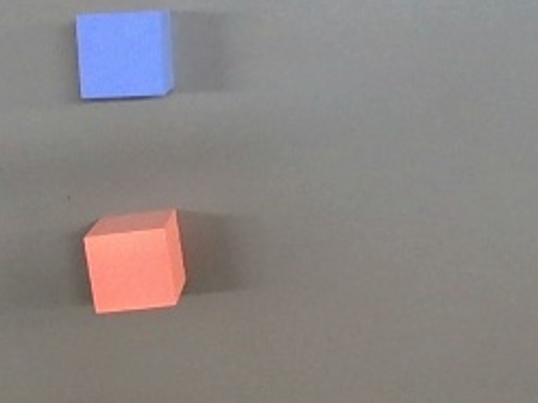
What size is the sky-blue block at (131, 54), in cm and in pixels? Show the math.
Real size ≈ 6.6 cm
Opposite edges: (80, 56), (171, 53)
Size in the image = sqrt((171 - 80)^2 + (56 - 53)^2) = 91 px
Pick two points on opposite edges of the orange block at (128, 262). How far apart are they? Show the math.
Real size ≈ 7.1 cm
Opposite edges: (87, 268), (182, 256)
Size in the image = sqrt((182 - 87)^2 + (268 - 256)^2) = 96 px
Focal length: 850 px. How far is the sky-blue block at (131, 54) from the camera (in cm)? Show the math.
Distance = focal length * real size / size in the image = 850 * 6.6 / 91 = 61.6 cm
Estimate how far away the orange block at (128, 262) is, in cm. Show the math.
Distance = focal length * real size / size in the image = 850 * 7.1 / 96 = 62.9 cm
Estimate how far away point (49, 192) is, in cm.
68.3
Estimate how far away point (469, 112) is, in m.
0.661
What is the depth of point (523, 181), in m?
0.668
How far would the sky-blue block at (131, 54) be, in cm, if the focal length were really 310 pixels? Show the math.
Distance = focal length * real size / size in the image = 310 * 6.6 / 91 = 22.5 cm
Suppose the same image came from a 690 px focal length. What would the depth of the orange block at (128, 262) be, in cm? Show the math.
Distance = focal length * real size / size in the image = 690 * 7.1 / 96 = 51.0 cm
